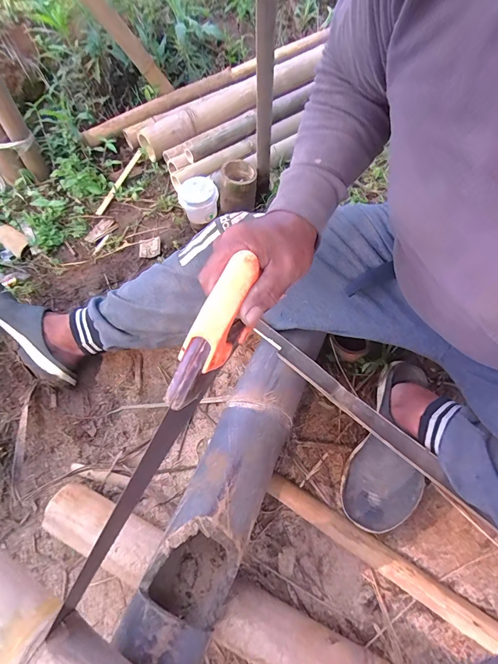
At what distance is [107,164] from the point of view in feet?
3.087

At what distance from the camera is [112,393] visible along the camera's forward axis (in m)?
0.646

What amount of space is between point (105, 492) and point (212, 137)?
0.846 m

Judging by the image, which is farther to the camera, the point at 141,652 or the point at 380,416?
the point at 380,416

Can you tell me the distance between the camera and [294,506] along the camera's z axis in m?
0.519

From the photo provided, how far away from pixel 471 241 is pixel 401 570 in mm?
461

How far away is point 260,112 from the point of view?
2.251 feet

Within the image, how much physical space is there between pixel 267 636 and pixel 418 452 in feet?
0.949

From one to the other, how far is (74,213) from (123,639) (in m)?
0.878

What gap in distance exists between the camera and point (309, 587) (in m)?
0.477

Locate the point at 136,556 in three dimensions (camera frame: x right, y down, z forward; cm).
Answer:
(-14.8, 29.5, 45.3)

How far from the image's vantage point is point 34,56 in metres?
0.968

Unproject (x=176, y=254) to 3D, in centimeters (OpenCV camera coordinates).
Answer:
(-12.0, -12.8, 57.1)

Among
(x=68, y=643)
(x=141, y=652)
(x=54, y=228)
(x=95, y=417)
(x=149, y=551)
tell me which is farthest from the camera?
(x=54, y=228)

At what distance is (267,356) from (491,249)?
345 millimetres

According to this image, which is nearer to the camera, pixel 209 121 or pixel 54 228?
pixel 54 228

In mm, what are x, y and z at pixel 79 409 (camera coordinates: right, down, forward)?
(-310, 141, 631)

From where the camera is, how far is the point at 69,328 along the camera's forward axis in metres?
0.641

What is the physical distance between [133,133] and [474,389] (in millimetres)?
1028

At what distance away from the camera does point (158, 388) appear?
646 mm

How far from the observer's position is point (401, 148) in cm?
26.1

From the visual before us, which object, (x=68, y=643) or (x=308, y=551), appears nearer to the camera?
(x=68, y=643)

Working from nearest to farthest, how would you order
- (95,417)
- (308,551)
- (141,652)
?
(141,652) < (308,551) < (95,417)
